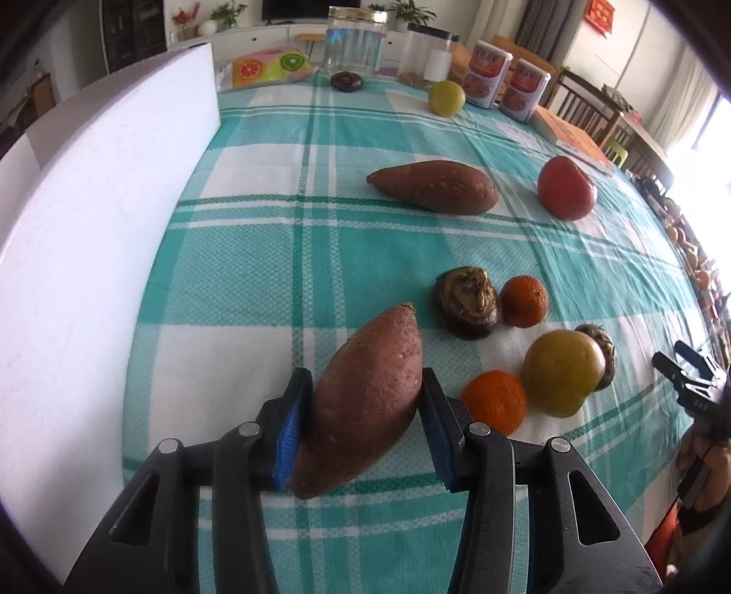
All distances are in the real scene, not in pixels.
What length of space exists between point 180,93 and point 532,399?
30.5 centimetres

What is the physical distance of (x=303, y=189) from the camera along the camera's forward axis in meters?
0.188

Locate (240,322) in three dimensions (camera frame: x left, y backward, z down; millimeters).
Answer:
(62, -135, 10)

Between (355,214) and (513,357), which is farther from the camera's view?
(355,214)

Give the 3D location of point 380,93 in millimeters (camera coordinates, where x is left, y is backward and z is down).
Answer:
(-25, -311, -288)

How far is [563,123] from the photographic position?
1.276 feet

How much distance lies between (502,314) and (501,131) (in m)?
0.330

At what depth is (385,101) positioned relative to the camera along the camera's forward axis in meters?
0.297

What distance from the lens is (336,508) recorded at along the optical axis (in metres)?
0.101

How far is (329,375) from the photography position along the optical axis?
0.100 m

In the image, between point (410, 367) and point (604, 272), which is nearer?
point (410, 367)

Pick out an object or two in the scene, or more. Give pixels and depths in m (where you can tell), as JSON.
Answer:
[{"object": "smaller orange", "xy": [523, 301], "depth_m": 0.144}, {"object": "white foam board", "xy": [91, 219]}, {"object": "yellow-green apple", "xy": [562, 369], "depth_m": 0.108}, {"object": "yellow fruit", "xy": [445, 96], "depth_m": 0.270}, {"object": "red apple", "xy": [567, 187], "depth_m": 0.198}, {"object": "small dark fruit", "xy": [347, 81], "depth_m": 0.287}]

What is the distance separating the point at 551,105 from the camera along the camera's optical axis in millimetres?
1459

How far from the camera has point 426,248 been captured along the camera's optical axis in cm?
17.7

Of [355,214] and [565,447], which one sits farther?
[355,214]

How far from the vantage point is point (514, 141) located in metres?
0.309

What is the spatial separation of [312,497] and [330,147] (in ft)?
0.820

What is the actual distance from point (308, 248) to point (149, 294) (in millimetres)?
103
